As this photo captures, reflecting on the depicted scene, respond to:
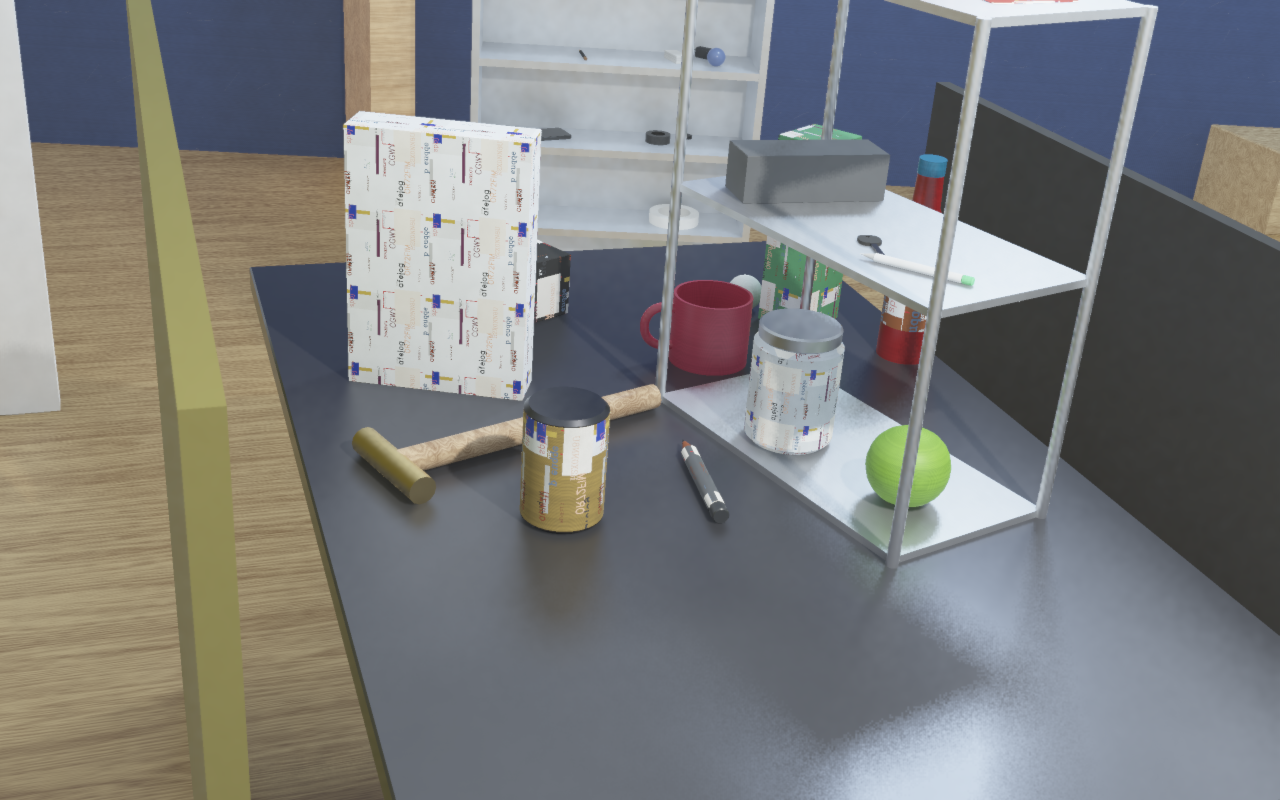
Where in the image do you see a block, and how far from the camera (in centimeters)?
(806, 171), 135.7 centimeters

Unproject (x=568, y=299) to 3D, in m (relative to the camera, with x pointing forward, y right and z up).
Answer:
(1.693, -0.084, 0.118)

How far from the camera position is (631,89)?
3280 millimetres

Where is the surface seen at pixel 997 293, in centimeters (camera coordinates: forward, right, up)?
(118.5, 29.3, 8.7)

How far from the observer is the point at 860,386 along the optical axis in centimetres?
157.1

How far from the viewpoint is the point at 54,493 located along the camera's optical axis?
2.45 m

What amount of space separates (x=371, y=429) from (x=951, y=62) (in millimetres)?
3318

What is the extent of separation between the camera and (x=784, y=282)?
1.69 m

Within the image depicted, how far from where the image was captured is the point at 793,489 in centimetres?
133.8

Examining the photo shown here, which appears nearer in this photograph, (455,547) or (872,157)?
(455,547)

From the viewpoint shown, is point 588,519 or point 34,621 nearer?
point 588,519

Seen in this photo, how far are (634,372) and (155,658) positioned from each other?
936 mm

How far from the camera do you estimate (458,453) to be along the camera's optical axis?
1339 millimetres

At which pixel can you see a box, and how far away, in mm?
(441, 253), 1421 mm

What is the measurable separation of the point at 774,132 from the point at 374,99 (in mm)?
1232

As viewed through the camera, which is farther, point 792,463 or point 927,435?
point 792,463

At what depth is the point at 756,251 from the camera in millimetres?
1943

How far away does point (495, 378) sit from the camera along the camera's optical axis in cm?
147.2

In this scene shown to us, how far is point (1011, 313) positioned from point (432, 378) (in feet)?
2.58
